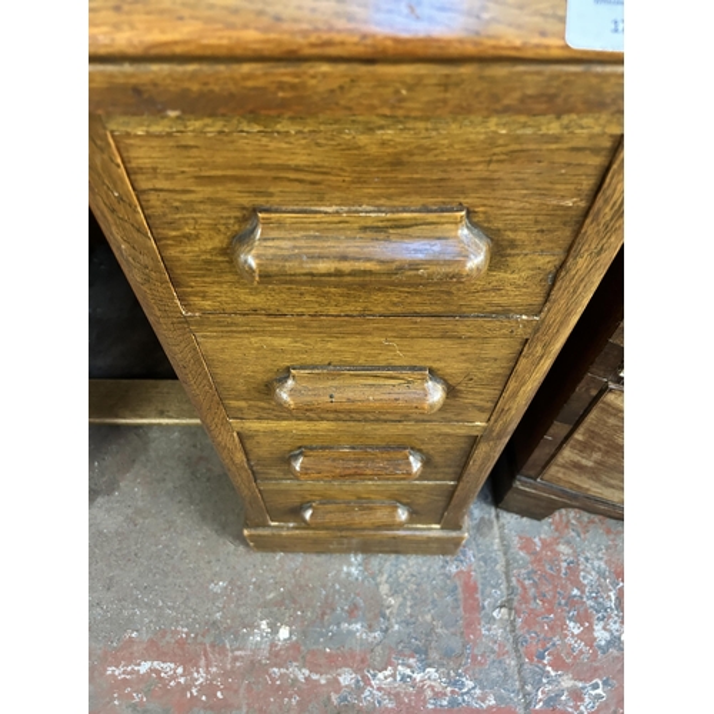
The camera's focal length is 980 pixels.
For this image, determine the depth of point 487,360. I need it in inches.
Maybe 33.0 in.

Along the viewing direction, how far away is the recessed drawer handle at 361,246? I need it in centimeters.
Roughly 66.8 cm.

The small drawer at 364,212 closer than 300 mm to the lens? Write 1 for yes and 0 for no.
0

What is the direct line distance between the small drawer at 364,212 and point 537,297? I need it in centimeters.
Best guess: 17.0 cm.

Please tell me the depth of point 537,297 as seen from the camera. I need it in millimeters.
753 mm.

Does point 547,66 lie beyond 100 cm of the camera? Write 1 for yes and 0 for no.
0

